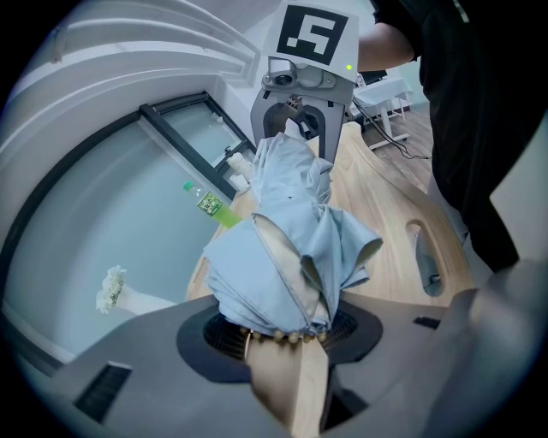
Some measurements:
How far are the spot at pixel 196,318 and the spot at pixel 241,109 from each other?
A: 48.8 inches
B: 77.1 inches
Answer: B
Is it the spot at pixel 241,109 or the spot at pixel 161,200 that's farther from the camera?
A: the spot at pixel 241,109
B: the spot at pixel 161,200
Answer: A
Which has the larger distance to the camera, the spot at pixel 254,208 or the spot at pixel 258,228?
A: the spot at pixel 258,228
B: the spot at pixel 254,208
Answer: B
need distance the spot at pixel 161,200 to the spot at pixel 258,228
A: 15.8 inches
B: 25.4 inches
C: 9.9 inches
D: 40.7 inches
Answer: D
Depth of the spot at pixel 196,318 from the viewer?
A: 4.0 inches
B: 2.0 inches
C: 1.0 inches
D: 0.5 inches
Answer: B
